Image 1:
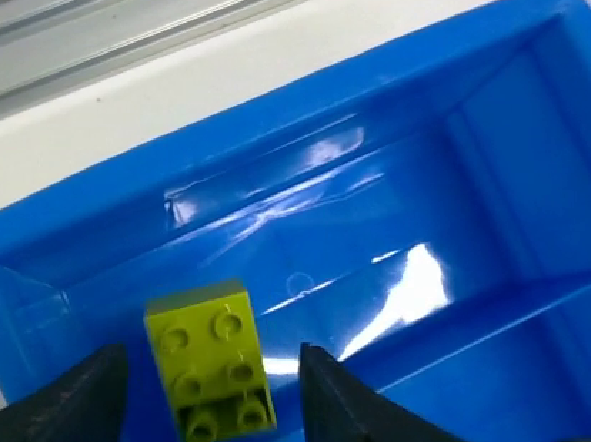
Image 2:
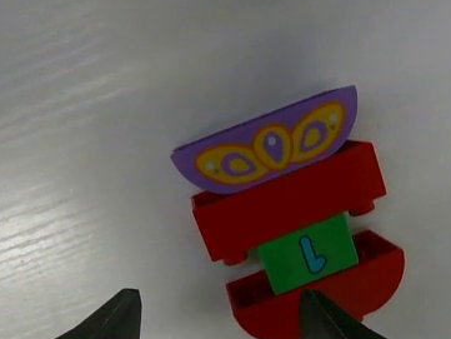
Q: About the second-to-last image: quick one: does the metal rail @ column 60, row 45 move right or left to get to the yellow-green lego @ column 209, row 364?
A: Right
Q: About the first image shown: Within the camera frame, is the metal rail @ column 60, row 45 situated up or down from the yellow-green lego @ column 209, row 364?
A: Up
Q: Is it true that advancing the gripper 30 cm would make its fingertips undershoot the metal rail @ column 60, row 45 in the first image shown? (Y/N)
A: N
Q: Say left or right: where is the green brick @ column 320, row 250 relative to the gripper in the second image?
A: Right
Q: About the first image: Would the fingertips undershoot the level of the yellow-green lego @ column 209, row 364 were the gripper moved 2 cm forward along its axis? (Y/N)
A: N
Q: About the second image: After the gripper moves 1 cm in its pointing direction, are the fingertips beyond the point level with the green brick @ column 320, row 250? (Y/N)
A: N
